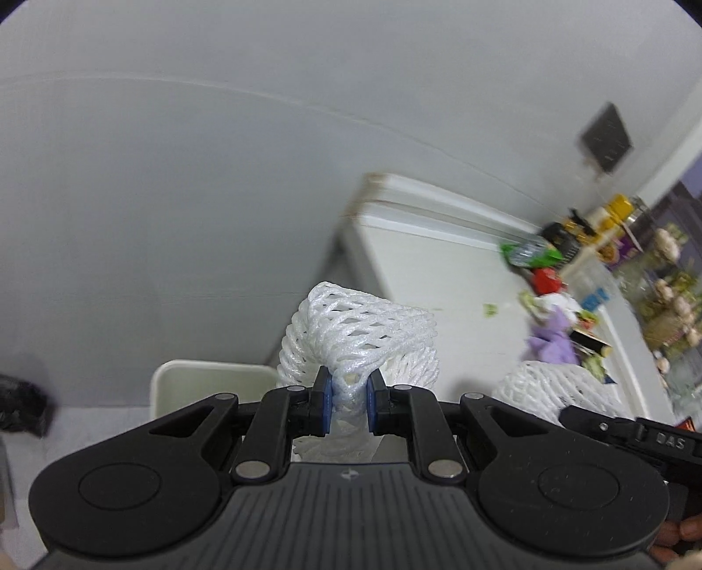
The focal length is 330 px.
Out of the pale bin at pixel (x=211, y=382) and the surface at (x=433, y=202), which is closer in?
the surface at (x=433, y=202)
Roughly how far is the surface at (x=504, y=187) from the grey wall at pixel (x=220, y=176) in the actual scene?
38.6 centimeters
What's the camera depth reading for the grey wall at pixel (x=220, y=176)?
28.5 centimeters
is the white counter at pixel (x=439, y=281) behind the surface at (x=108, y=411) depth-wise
no
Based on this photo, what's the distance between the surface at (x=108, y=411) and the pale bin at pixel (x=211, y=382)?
49.9 centimeters
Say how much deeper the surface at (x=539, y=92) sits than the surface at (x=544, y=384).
8.1 centimeters
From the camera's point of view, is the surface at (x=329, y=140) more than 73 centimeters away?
no
